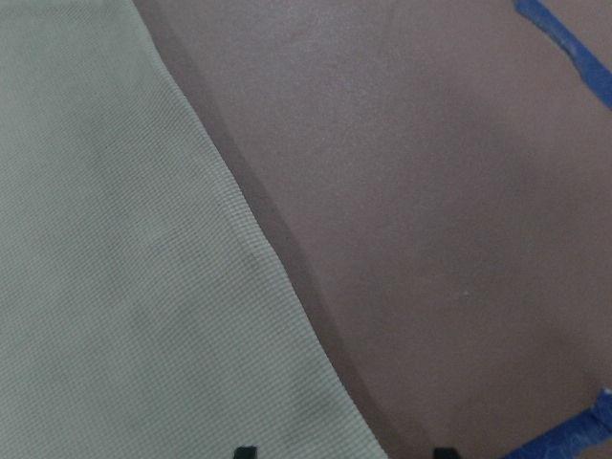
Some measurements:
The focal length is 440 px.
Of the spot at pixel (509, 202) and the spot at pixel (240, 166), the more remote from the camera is the spot at pixel (240, 166).
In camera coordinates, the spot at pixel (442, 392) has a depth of 15.6 cm.
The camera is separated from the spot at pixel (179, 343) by 18.0 cm.
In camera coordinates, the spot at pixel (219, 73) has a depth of 21.1 cm.
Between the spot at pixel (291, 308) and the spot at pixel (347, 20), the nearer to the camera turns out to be the spot at pixel (291, 308).
